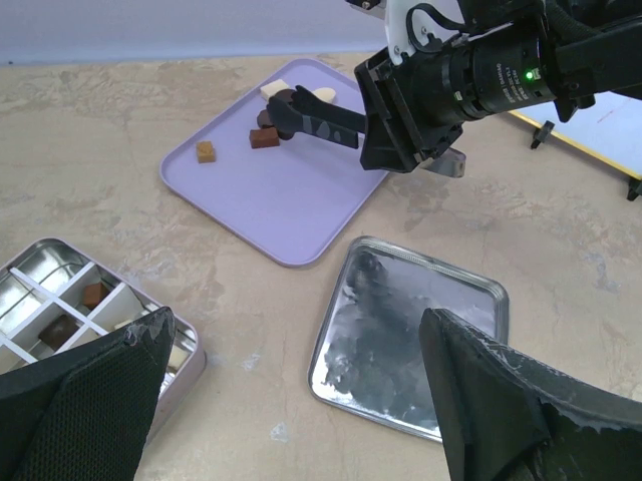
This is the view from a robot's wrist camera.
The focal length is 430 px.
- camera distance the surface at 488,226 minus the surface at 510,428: 442 millimeters.
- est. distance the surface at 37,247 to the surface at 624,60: 458 millimeters.
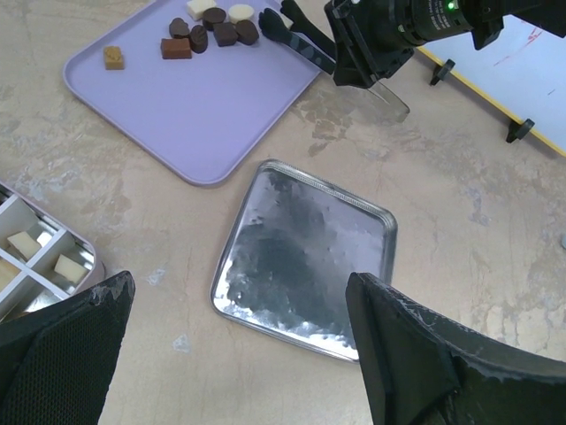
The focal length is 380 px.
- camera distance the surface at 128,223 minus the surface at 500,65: -191 millimeters.
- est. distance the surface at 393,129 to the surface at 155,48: 333 millimeters.
